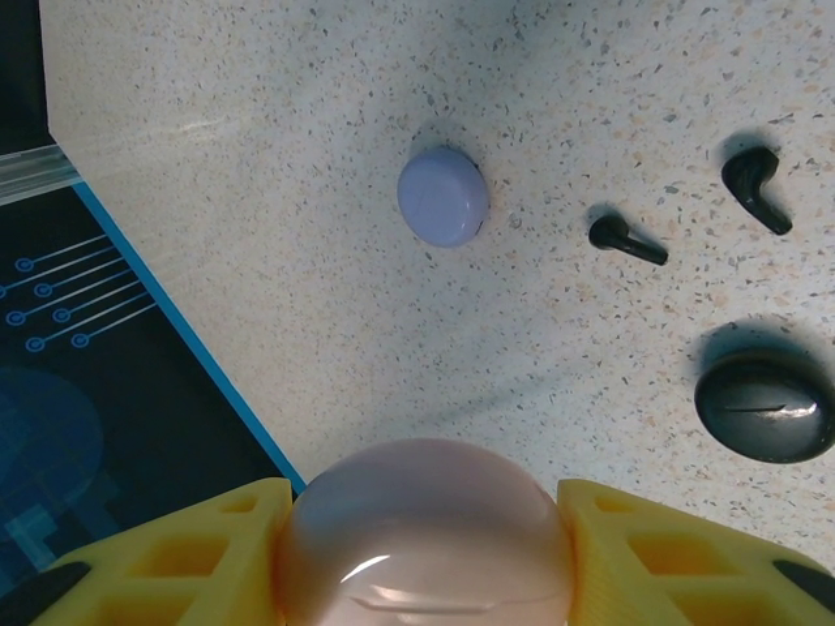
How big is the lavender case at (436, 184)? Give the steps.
True span ~ 4.9 cm
Edges: (418, 152), (468, 241)
Span in the image = sqrt((468 - 418)**2 + (241 - 152)**2) = 102 px
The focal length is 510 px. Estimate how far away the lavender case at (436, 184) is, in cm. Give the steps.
Distance from the camera = focal length * true span / span in the image = 510 * 4.9 / 102 = 24.5 cm
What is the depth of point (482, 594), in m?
0.075
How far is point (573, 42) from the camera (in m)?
0.193
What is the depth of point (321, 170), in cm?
31.9
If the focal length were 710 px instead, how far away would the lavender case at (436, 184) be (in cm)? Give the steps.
Distance from the camera = focal length * true span / span in the image = 710 * 4.9 / 102 = 34.1 cm
